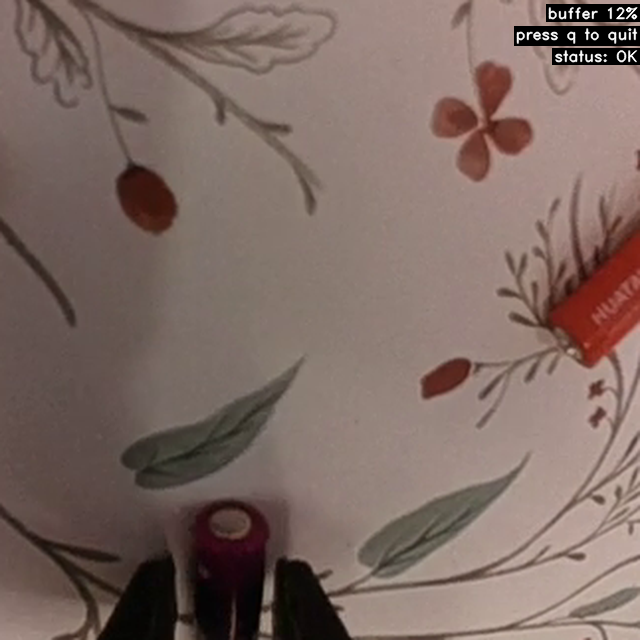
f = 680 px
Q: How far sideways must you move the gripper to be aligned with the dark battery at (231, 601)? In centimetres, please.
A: right 0.1 centimeters
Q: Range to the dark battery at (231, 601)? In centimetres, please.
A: roughly 8.7 centimeters
